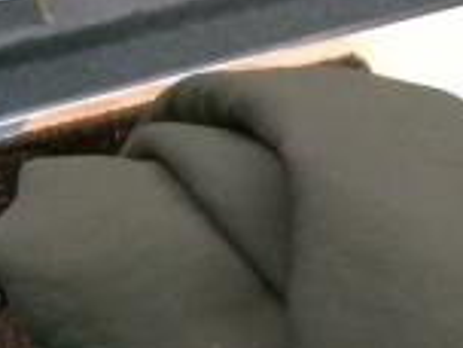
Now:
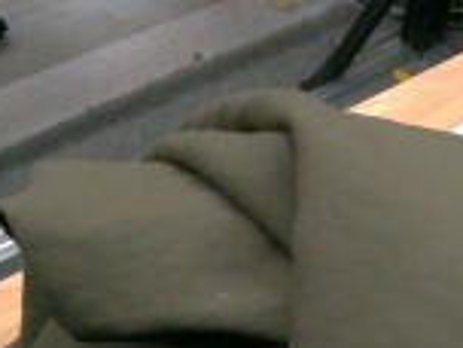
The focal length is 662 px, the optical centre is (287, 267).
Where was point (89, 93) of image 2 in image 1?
out of view
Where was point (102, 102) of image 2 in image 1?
out of view
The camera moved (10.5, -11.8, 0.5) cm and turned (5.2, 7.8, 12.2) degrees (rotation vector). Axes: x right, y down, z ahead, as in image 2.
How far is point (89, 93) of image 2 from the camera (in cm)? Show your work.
Match in image 1: out of view, so can't triangulate
Depth: about 157.6 cm
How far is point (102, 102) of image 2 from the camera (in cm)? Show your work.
Match in image 1: out of view, so can't triangulate
Depth: about 156.2 cm
